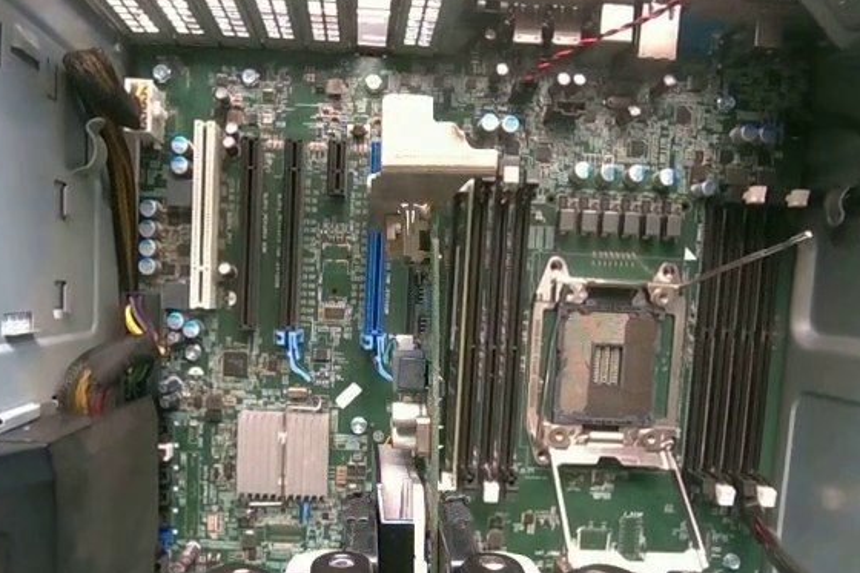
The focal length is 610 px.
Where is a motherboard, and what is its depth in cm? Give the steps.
Position in the image: (536, 301)
Edges: (161, 300), (783, 330)
Size in pixels = √((783 - 161)² + (330 - 300)²) = 623 px
Real size ≈ 30.8 cm
Distance = focal length · real size / size in pixels = 610 · 30.8 / 623 = 30.2 cm
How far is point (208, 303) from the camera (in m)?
0.279
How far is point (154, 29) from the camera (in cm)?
26.8
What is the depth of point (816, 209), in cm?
28.6
